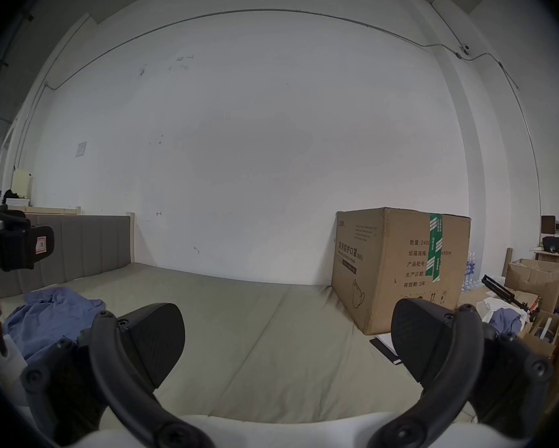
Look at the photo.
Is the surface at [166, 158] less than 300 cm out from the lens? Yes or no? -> Yes
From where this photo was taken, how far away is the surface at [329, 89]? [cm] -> I'd say 116.4 cm.
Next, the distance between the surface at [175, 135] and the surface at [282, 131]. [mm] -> Approximately 815 mm.
